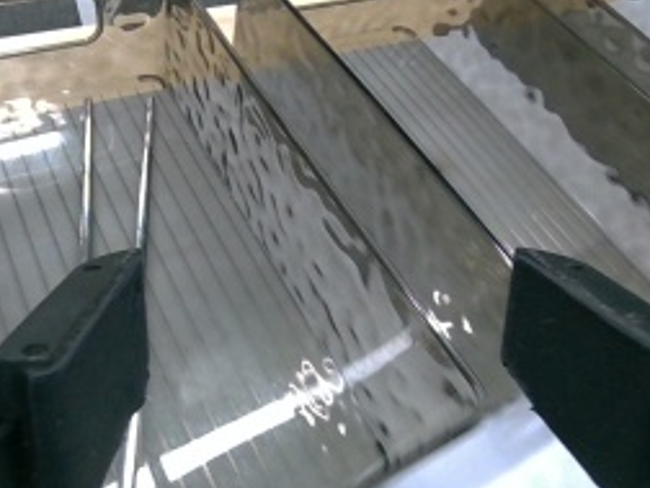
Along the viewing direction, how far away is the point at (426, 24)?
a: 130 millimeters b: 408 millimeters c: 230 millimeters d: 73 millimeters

b: 408 millimeters

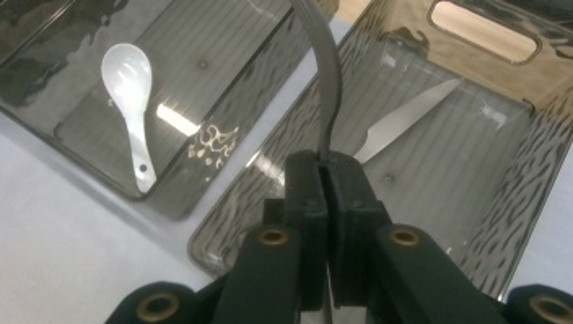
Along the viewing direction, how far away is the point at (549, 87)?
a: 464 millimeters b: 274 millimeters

b: 274 millimeters

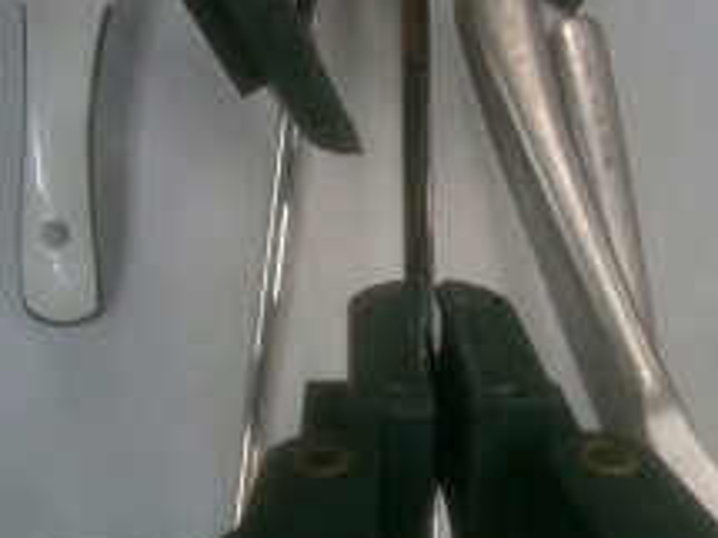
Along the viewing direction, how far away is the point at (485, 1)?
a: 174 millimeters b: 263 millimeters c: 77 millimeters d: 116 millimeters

a: 174 millimeters

